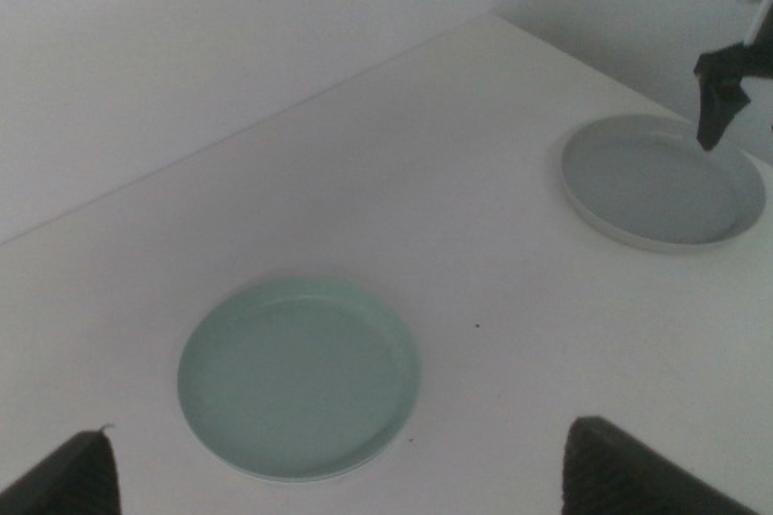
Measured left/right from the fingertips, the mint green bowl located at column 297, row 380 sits 1.8 centimetres left.
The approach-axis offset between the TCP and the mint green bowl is 40.1 centimetres.
